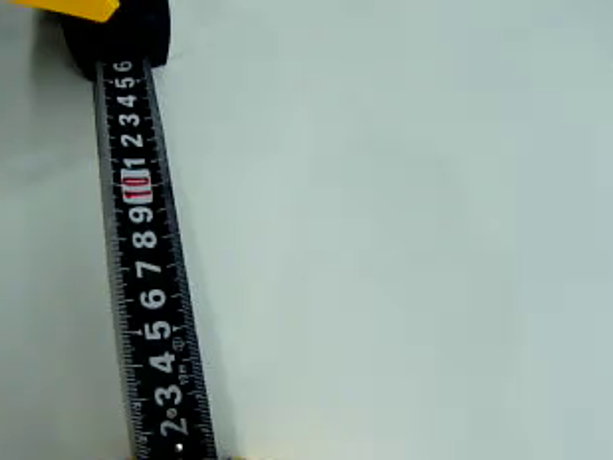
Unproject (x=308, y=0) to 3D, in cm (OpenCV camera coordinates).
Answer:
(0.8, -12.2, 20.3)

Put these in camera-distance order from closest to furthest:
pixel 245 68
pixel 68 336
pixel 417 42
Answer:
pixel 68 336, pixel 245 68, pixel 417 42

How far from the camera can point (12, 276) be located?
12.5 centimetres

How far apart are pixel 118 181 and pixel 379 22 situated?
163mm

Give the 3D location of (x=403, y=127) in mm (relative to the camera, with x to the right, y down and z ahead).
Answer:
(45, -45, 182)

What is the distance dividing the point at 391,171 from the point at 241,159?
0.062 m

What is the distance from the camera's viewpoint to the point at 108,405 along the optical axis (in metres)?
0.118

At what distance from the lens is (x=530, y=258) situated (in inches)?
6.86

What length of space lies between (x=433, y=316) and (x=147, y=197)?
112 mm

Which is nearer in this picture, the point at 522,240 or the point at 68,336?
the point at 68,336

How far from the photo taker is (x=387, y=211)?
6.48 inches

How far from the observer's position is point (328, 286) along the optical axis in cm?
14.9

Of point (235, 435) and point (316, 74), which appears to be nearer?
point (235, 435)

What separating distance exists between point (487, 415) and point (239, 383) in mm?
100

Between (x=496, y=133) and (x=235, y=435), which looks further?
(x=496, y=133)

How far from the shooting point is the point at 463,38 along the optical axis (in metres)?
0.219

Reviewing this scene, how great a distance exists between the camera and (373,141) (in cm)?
17.5

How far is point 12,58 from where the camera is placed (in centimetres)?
15.8

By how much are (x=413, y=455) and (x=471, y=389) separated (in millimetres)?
34

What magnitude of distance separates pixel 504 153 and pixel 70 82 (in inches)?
8.16

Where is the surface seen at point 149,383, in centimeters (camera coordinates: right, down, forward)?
(-4.3, 4.4, 10.7)

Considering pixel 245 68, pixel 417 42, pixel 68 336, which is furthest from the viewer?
pixel 417 42

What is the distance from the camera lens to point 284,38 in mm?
188
